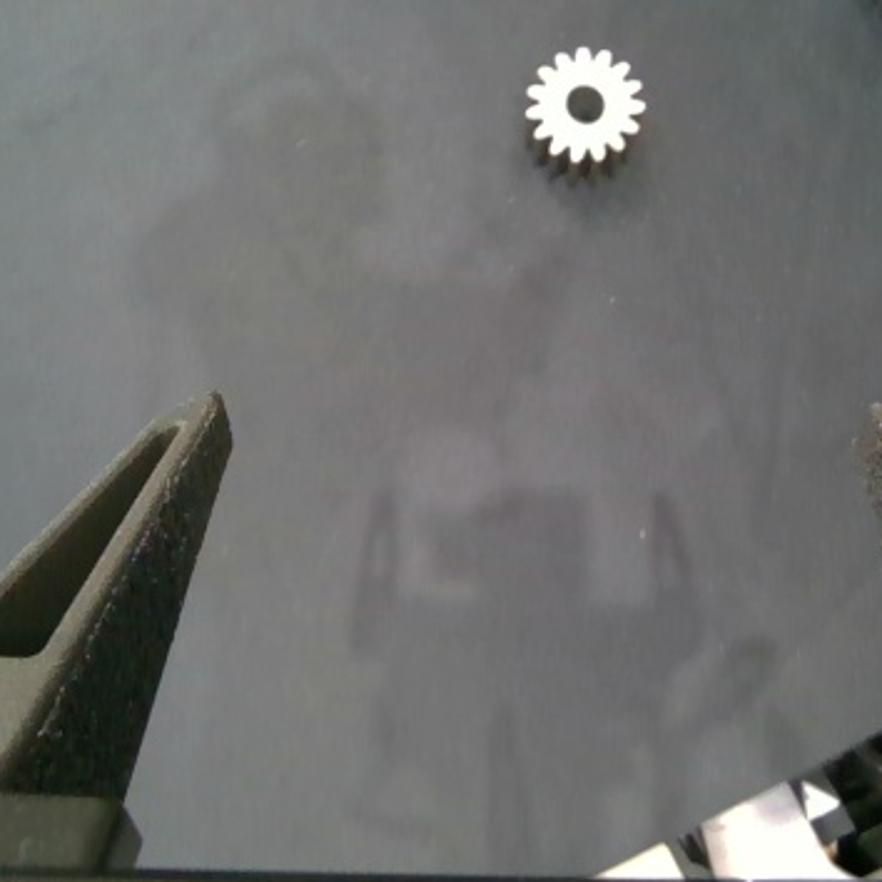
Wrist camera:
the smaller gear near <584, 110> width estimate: 4.2 centimetres.
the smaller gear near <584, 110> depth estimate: 31.0 centimetres.
